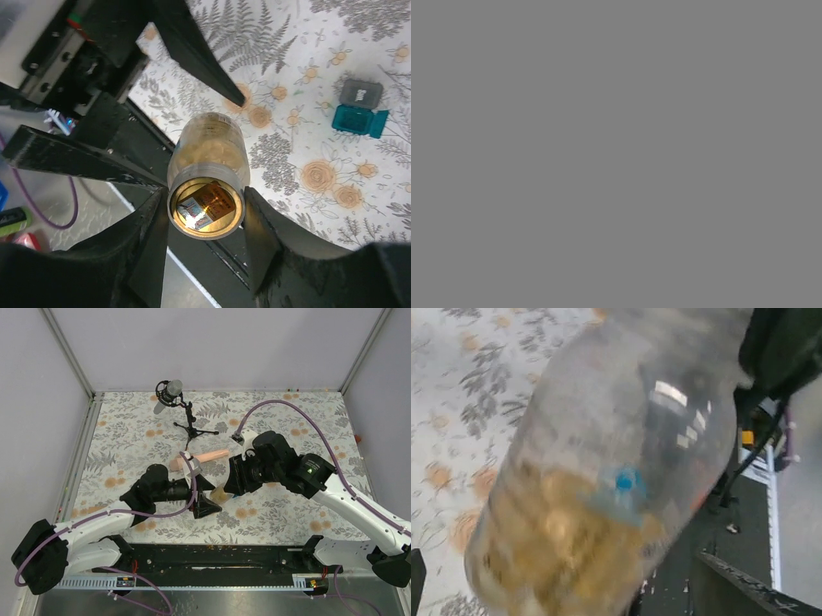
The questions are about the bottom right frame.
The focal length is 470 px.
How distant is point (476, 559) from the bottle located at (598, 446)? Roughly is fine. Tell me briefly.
Just about 5 centimeters.
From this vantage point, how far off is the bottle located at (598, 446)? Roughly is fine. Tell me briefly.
The depth is 10 centimeters.
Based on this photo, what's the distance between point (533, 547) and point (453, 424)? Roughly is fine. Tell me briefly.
Roughly 27 centimeters in a straight line.
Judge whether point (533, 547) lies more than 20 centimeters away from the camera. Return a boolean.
False
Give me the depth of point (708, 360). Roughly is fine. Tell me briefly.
That's 10 centimeters.
